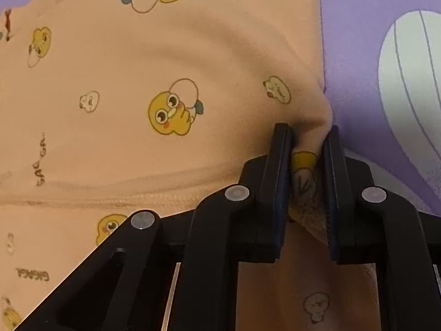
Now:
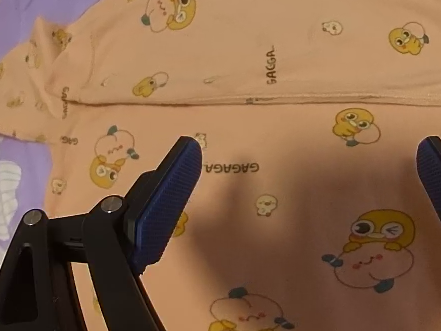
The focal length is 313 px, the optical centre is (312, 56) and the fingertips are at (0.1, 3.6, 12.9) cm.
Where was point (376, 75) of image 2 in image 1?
[130, 173]
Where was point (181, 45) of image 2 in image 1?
out of view
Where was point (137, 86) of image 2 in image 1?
out of view
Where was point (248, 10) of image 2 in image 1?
[29, 87]
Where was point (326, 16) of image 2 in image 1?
[86, 86]
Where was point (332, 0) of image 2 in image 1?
[94, 60]
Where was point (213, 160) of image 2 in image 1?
[20, 264]
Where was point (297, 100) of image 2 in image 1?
[61, 206]
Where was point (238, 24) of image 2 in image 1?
[23, 105]
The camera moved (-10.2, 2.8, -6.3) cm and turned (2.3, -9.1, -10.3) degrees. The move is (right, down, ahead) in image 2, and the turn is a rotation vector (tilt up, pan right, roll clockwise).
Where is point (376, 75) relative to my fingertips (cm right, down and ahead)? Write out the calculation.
In image 1: (130, 173)
Lens distortion: too large to triangulate
Estimated depth: about 17.9 cm
Right of the camera = (x - centre x) * depth / focal length = (376 - 312) * 17.9 / 313 = 3.7 cm
Down from the camera = (y - centre y) * depth / focal length = (75 - 56) * 17.9 / 313 = 1.1 cm
From the fingertips = (right, down, depth) - fingertips = (3.7, 1.1, 17.9) - (0.1, 3.6, 12.9) = (3.6, -2.5, 5.0) cm
Between the fingers? no
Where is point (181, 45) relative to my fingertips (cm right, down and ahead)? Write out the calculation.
In image 1: out of view, so can't triangulate
Estimated depth: about 21.2 cm
Right of the camera: about -9.5 cm
Down from the camera: about -0.8 cm
From the fingertips = (right, down, depth) - fingertips = (-9.5, -0.8, 21.2) - (0.1, 3.6, 12.9) = (-9.6, -4.4, 8.3) cm
Between the fingers? no
